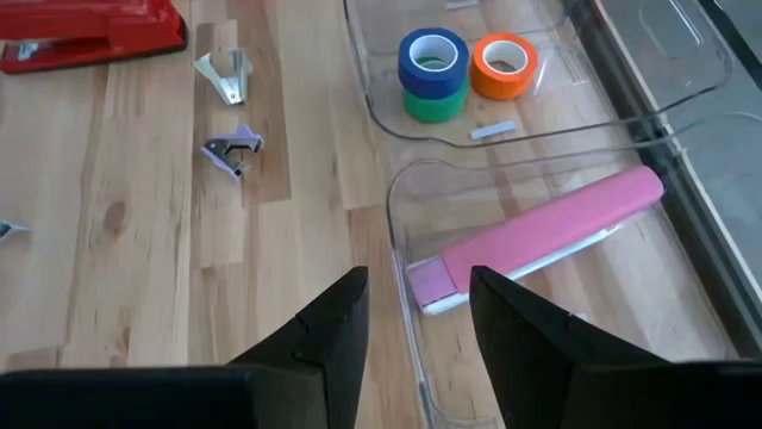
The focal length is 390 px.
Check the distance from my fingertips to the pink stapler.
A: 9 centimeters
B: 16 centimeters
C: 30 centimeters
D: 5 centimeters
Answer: B: 16 centimeters
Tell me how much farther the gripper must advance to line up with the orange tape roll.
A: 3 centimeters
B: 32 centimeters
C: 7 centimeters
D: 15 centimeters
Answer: B: 32 centimeters
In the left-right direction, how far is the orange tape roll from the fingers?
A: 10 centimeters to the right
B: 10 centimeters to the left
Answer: A: 10 centimeters to the right
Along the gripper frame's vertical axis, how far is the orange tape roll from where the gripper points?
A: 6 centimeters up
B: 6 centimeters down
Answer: A: 6 centimeters up
